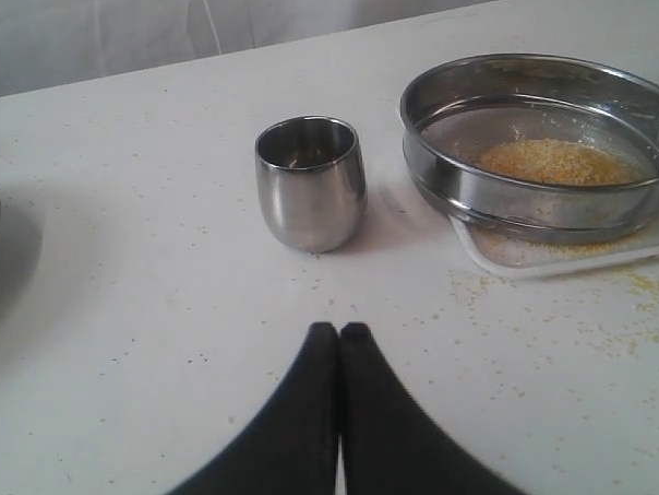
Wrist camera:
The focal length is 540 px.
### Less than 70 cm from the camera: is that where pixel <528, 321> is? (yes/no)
Yes

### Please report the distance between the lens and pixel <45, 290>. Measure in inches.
Close to 14 in.

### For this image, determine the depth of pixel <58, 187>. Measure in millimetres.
The camera is 472 mm from pixel <58, 187>.

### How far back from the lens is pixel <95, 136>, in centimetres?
About 54 cm from the camera.

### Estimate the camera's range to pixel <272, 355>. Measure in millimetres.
I'd say 307 mm.

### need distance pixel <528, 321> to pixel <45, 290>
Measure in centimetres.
Roughly 31 cm in a straight line.

